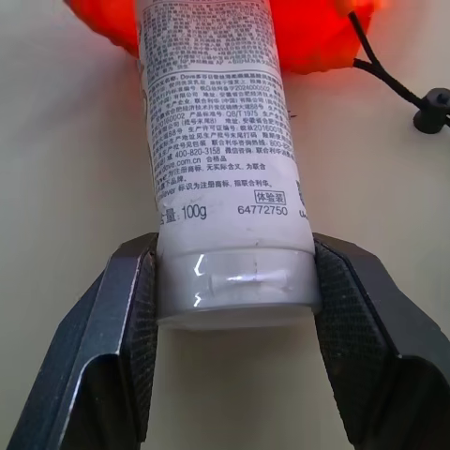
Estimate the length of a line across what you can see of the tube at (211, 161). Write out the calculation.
Actual size: about 3.6 cm
Endpoints: (151, 166), (294, 156)
Size in pixels = sqrt((294 - 151)^2 + (166 - 156)^2) = 143 px
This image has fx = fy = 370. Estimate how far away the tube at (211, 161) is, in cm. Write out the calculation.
Distance from the camera = focal length * actual size / size in pixels = 370 * 3.6 / 143 = 9.3 cm
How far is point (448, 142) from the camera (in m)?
0.126
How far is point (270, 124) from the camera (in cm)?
9.3
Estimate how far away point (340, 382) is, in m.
0.072
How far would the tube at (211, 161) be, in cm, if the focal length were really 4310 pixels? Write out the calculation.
Distance from the camera = focal length * actual size / size in pixels = 4310 * 3.6 / 143 = 108.5 cm
